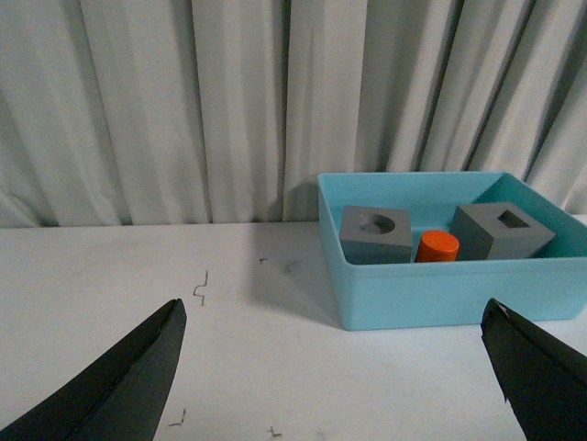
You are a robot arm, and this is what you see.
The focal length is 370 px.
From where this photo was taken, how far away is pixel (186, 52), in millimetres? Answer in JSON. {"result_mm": 482}
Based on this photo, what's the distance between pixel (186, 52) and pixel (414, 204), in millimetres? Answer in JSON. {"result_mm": 409}
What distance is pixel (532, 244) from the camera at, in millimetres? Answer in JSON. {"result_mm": 466}
